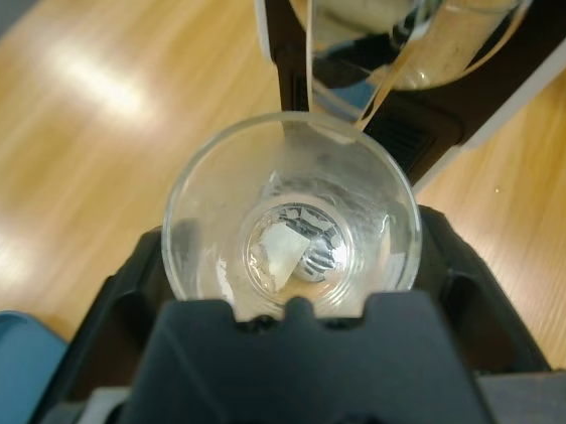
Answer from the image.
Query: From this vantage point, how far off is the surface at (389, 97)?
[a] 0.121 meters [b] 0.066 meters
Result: a
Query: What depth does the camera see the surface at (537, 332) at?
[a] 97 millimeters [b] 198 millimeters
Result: b
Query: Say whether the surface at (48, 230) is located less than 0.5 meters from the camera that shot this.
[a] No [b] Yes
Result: b
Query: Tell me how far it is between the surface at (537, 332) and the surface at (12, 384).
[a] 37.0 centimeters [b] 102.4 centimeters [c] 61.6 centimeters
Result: a
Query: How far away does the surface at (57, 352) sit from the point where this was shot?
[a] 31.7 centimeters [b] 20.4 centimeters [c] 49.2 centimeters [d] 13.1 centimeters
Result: b
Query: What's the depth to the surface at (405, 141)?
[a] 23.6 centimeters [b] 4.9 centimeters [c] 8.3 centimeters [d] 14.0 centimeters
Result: d
